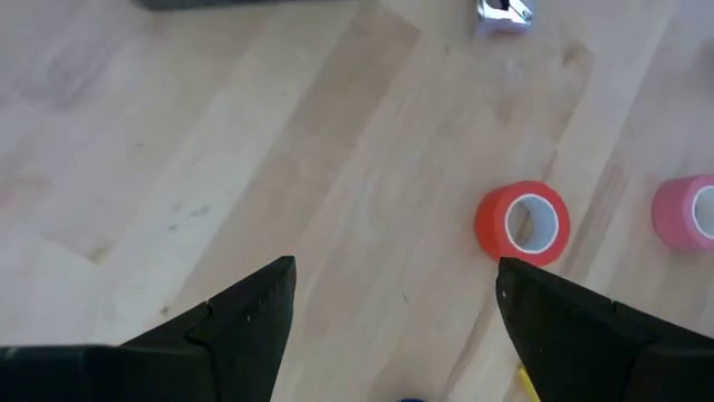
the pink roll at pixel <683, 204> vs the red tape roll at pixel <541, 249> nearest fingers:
The red tape roll.
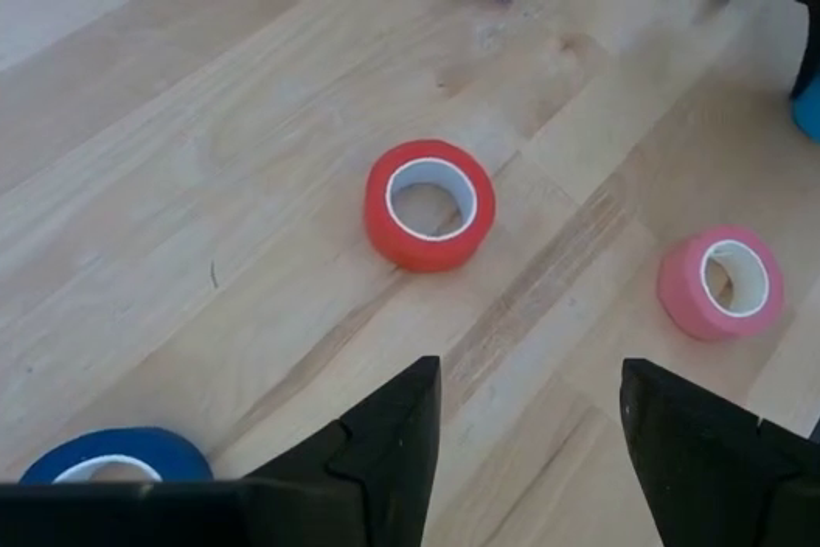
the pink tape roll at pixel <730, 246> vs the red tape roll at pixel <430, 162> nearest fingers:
The red tape roll.
